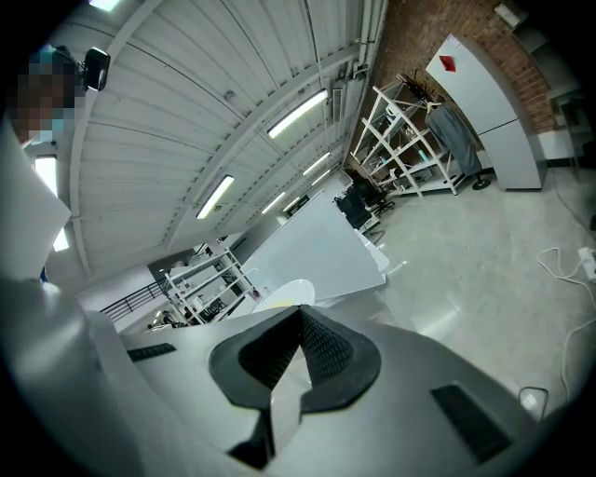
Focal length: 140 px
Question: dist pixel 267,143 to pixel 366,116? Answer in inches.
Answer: 100.8 in

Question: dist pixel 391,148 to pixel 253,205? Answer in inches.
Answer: 159.1 in

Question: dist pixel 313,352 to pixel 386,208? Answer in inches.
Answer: 153.5 in

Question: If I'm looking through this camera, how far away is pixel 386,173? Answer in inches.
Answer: 131.9 in

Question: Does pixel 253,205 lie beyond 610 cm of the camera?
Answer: no

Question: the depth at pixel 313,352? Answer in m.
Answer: 0.082 m

